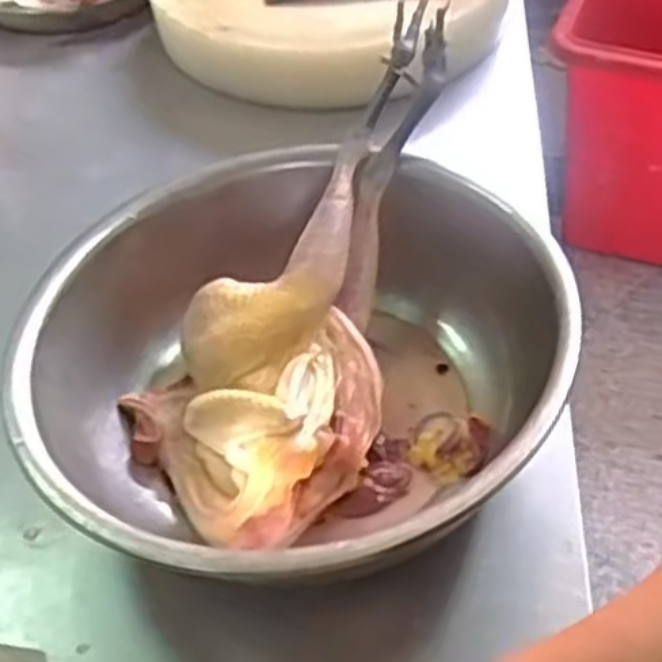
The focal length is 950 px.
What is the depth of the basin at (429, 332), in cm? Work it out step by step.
Edges: (4, 361), (580, 361)
Real span: about 42.2 cm
Apparent span = 580 - 4 = 576 px
Distance = focal length * real span / apparent span = 950 * 42.2 / 576 = 69.6 cm
